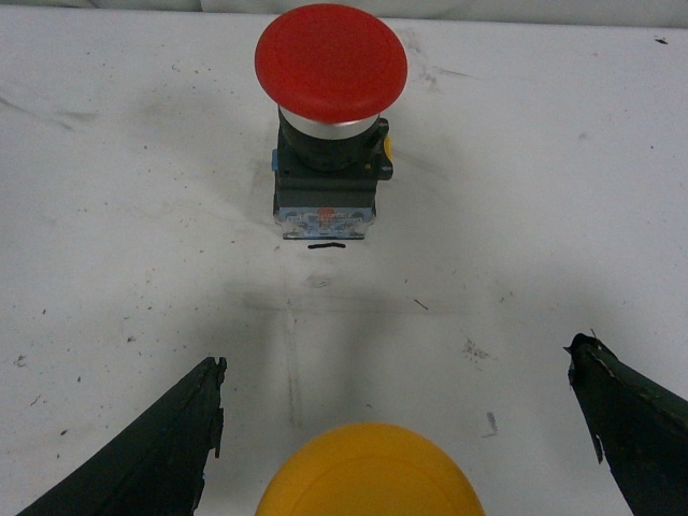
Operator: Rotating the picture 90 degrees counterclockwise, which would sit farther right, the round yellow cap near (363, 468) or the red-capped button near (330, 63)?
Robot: The round yellow cap.
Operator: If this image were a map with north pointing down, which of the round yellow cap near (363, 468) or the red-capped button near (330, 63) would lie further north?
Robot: The round yellow cap.
